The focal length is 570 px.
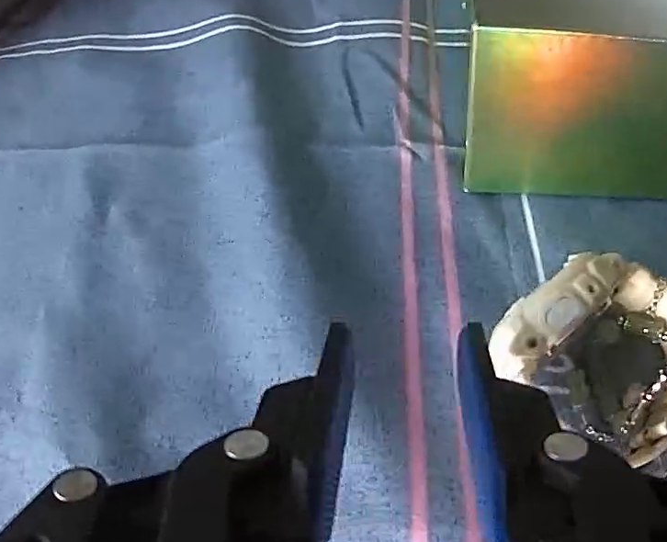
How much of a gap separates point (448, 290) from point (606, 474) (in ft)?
0.396

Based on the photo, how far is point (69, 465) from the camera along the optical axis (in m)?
0.165

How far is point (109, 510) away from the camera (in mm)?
73

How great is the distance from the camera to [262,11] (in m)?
0.316

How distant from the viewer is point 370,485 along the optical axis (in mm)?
152

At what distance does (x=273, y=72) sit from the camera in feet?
0.899

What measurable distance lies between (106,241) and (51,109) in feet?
0.408

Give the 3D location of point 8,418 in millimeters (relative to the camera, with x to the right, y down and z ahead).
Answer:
(-119, 57, 178)

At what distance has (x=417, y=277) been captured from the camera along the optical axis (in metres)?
0.193

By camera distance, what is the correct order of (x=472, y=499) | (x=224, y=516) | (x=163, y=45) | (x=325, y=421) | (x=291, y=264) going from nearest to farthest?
(x=224, y=516)
(x=325, y=421)
(x=472, y=499)
(x=291, y=264)
(x=163, y=45)

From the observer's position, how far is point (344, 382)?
0.105 m

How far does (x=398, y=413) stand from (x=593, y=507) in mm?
102

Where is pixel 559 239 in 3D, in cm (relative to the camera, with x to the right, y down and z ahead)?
(8.2, -1.0, 19.4)

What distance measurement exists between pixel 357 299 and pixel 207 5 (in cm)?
24.3

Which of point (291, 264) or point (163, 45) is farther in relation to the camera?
point (163, 45)

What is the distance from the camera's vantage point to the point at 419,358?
0.573ft

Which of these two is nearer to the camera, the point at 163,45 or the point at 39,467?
the point at 39,467

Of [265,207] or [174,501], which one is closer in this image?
[174,501]

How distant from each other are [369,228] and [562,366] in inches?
3.65

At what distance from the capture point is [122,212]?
232 mm

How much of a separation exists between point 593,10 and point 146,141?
256 millimetres

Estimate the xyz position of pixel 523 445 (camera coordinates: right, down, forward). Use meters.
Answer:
(0.028, 0.028, 0.081)

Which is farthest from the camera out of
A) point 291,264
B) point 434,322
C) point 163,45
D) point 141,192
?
point 163,45
